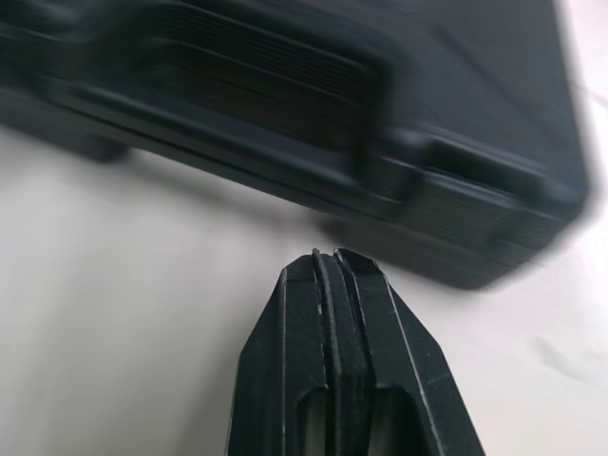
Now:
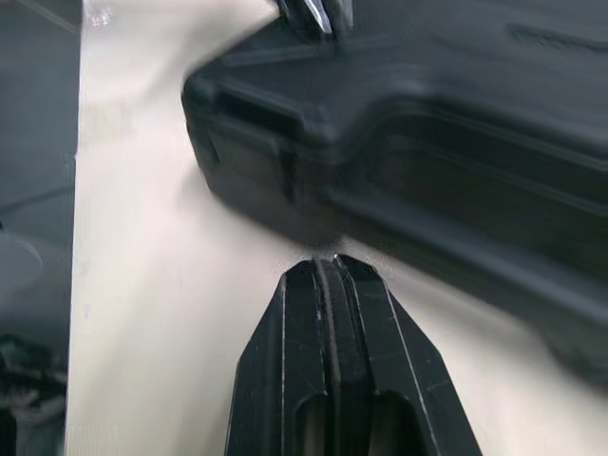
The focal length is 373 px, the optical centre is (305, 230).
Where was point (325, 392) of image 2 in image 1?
on the gripper
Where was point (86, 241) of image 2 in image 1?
out of view
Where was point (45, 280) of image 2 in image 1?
out of view
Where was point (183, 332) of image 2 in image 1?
out of view
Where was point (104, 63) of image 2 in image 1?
out of view
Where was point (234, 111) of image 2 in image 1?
out of view
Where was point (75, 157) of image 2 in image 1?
out of view
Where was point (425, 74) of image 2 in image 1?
out of view
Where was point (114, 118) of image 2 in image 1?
out of view
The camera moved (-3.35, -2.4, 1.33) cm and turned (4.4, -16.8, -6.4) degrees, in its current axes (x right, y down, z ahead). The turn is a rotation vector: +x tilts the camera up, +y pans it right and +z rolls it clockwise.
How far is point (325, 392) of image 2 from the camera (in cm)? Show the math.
In image 1: it moves with the camera, so can't triangulate
Estimated depth ≈ 5.5 cm
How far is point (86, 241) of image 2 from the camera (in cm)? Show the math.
In image 1: out of view, so can't triangulate
Estimated depth ≈ 15.3 cm
